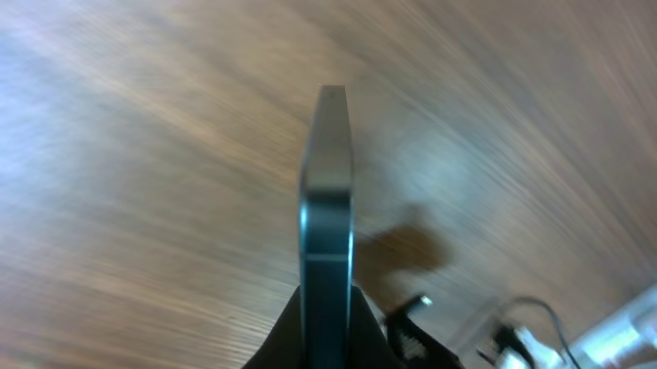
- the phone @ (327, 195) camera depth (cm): 5.6
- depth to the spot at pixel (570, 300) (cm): 42.1
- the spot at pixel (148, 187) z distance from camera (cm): 22.3
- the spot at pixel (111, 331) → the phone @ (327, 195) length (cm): 31.7
